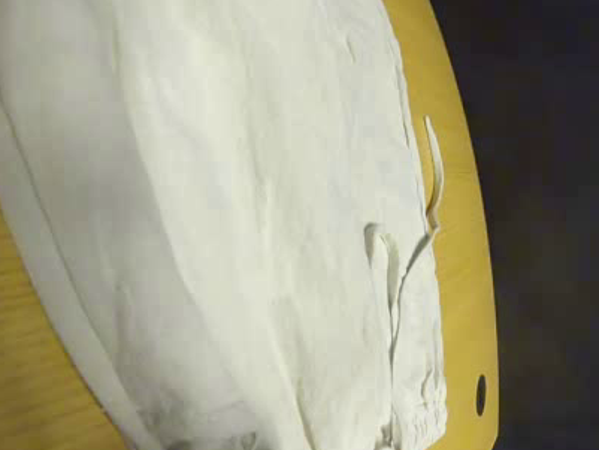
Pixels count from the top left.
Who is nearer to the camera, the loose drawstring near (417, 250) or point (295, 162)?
point (295, 162)
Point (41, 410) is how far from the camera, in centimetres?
10.4 cm
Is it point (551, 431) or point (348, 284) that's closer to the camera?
point (348, 284)
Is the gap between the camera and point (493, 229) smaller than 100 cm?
yes
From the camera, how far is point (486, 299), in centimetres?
59.4 cm
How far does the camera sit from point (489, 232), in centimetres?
66.5 cm
